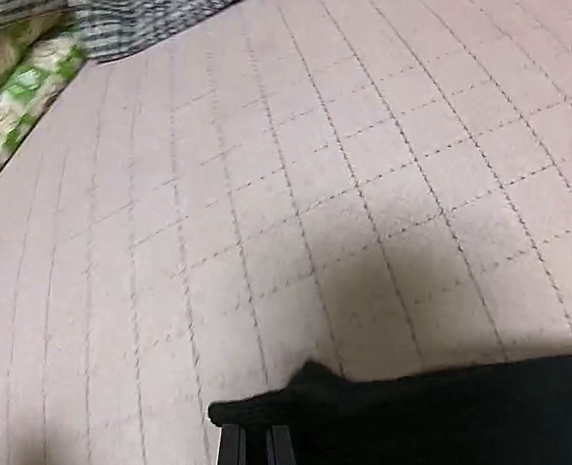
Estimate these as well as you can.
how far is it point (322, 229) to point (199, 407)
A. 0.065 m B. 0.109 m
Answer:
B. 0.109 m
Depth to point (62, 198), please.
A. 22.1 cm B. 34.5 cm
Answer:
B. 34.5 cm
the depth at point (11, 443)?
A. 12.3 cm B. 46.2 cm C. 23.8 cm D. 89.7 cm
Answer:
C. 23.8 cm
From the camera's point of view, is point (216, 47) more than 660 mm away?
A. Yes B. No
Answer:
B. No
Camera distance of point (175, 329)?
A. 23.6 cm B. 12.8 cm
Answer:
A. 23.6 cm
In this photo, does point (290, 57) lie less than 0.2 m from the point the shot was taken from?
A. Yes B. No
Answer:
B. No
